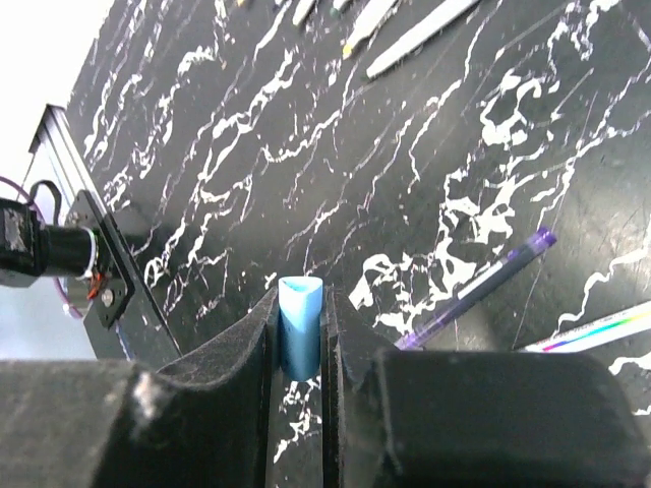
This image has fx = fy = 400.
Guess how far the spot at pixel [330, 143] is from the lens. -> ~11.8 inches
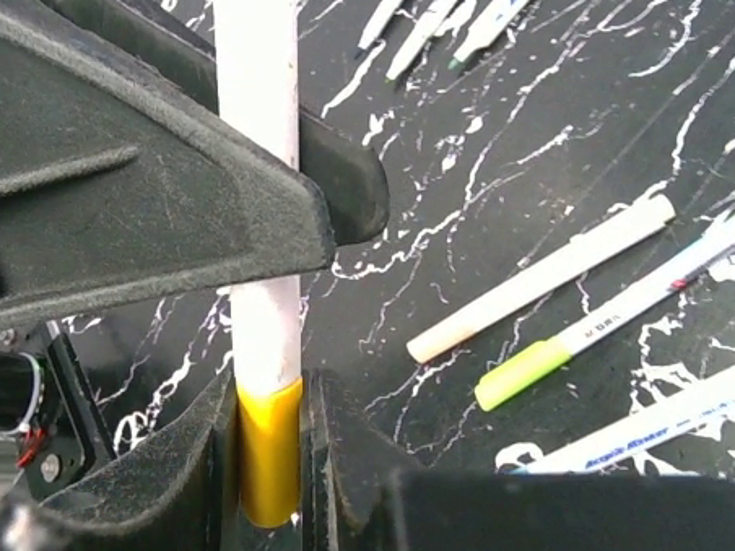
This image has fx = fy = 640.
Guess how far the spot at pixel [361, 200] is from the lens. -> ~4.3 inches
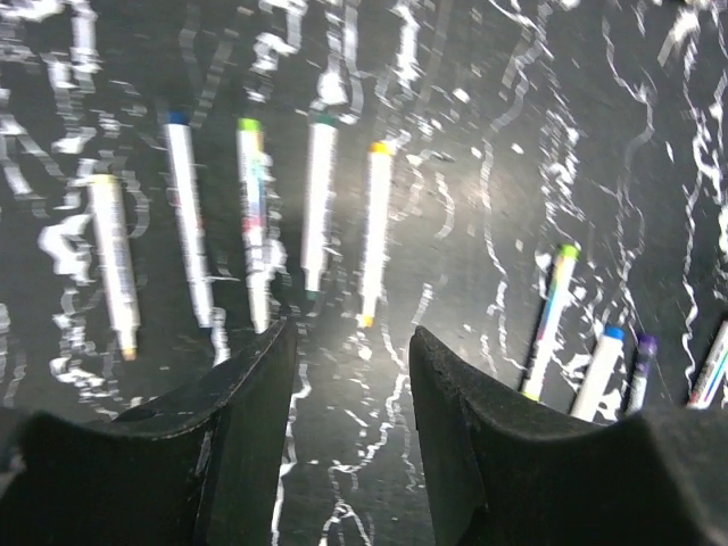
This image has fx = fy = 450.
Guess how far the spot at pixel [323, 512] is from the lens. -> ~11.9 inches
